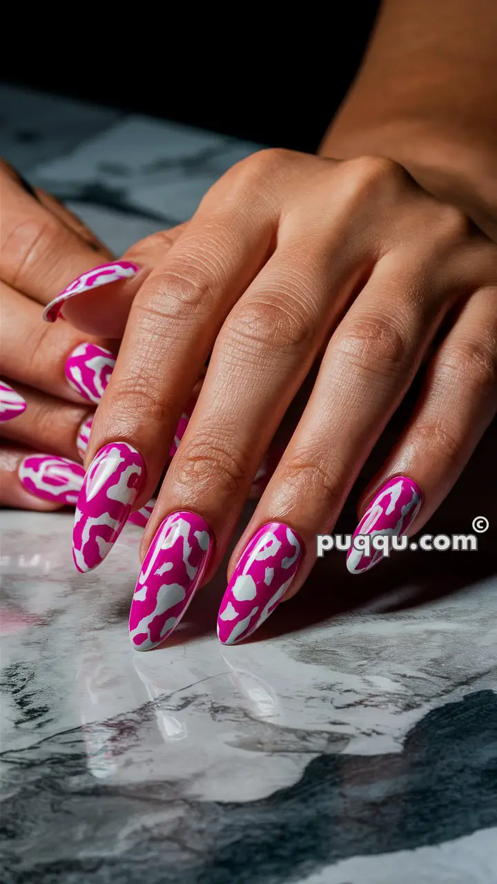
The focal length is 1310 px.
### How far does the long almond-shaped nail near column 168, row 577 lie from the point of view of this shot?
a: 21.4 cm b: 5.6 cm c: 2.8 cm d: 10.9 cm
a: 21.4 cm

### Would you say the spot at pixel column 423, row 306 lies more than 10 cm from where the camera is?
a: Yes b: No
a: Yes

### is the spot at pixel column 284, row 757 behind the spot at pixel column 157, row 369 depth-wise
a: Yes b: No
b: No

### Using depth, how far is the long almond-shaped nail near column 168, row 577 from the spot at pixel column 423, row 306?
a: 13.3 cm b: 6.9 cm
b: 6.9 cm

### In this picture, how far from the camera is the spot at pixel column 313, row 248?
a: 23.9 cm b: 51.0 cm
a: 23.9 cm

